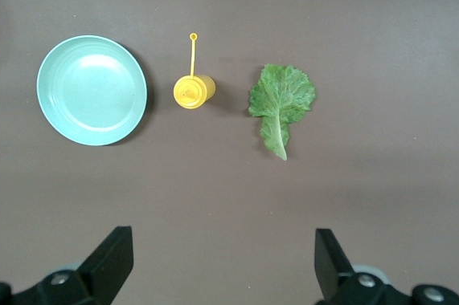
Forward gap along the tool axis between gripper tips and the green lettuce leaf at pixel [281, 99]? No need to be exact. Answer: 0.41 m
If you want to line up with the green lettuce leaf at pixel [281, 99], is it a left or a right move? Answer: Right
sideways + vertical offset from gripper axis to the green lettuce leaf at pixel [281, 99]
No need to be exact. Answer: Right by 0.08 m, up by 0.06 m
